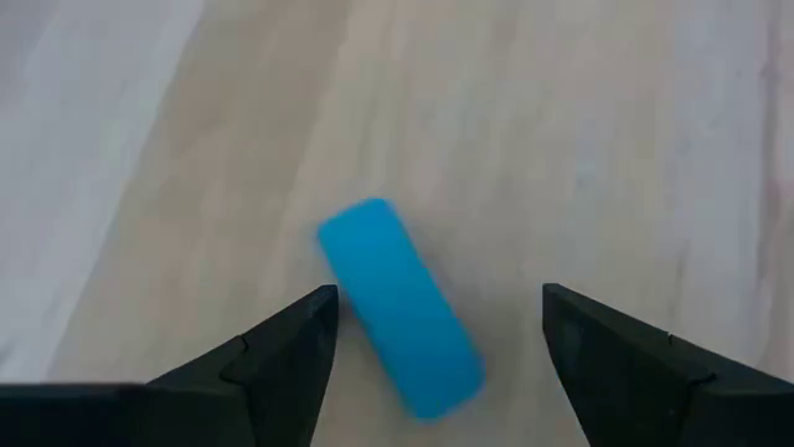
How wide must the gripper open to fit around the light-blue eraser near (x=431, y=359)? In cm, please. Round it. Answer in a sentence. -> The light-blue eraser near (x=431, y=359) has a width of 2 centimetres.
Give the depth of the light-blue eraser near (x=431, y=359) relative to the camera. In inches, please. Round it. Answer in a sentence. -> The light-blue eraser near (x=431, y=359) has a depth from the camera of 4 inches.
